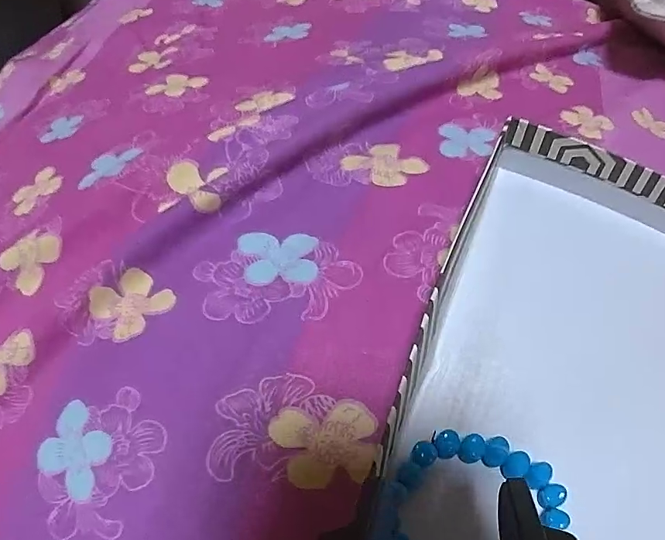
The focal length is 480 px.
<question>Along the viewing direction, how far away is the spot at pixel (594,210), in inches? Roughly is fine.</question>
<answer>The spot at pixel (594,210) sits about 9 inches away.</answer>
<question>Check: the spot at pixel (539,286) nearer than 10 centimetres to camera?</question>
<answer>nope</answer>
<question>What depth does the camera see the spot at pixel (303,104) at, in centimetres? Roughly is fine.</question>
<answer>Estimated at 27 centimetres.</answer>
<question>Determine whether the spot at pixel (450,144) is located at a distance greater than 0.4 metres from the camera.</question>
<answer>nope</answer>
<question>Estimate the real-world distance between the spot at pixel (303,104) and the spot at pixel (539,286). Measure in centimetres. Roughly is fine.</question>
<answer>Approximately 17 centimetres.</answer>
